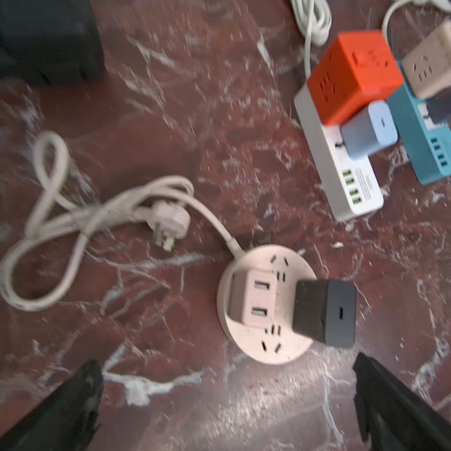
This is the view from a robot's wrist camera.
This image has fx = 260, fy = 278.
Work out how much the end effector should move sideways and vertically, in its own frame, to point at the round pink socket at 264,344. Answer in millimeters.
32 millimeters right, then 109 millimeters down

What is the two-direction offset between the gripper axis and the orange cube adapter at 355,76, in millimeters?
117 millimeters right, then 93 millimeters up

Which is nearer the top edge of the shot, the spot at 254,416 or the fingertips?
The fingertips

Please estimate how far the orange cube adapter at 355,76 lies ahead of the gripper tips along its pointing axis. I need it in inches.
Roughly 8.3 inches

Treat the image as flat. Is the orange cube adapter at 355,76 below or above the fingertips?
Above

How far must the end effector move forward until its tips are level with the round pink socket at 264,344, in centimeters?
Roughly 10.0 centimeters

